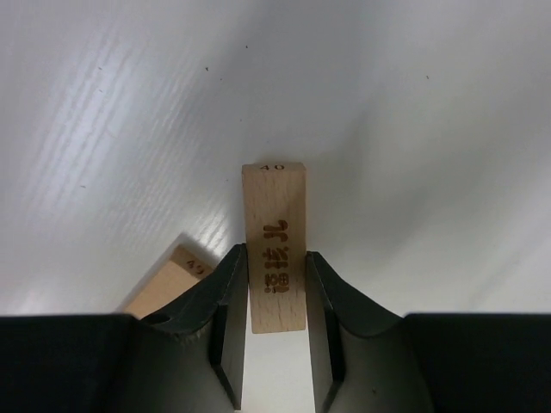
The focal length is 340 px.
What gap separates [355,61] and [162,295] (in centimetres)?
12.5

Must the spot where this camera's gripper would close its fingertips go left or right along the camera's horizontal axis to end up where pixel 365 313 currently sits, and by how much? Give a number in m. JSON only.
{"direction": "right", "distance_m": 0.023}

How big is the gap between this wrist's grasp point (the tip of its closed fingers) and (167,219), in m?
0.05

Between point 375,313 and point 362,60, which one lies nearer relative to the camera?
point 375,313

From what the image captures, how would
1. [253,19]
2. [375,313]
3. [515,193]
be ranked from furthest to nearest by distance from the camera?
[515,193] > [253,19] > [375,313]

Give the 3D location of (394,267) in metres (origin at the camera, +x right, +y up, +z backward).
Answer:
(0.053, -0.027, -0.160)

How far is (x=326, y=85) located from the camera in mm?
131

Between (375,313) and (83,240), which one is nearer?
(375,313)

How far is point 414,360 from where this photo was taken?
3.7 cm

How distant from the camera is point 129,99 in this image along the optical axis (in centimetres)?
13.1

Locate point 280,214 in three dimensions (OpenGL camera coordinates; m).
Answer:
(-0.001, -0.002, -0.132)

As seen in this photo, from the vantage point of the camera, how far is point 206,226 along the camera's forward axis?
0.494 feet

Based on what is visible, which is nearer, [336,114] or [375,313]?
[375,313]

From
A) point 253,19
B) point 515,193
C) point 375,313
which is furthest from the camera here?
point 515,193

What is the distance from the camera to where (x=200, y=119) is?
135 mm

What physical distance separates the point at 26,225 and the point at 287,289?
0.12 meters

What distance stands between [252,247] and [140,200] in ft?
0.18

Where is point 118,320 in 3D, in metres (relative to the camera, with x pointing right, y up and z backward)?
(-0.018, -0.012, -0.038)

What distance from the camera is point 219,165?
0.14 meters

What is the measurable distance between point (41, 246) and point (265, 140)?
11.3 cm

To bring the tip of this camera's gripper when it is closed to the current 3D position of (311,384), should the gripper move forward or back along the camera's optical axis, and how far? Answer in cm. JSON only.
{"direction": "forward", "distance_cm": 3.6}

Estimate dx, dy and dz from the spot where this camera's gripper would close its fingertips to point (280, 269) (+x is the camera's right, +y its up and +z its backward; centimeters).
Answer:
(0.2, -0.3, 0.9)

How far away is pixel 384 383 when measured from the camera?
48 millimetres

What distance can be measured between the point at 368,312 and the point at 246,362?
4.68 inches

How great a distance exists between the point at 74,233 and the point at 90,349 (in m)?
0.14

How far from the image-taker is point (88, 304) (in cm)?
16.4

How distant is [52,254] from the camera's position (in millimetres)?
154
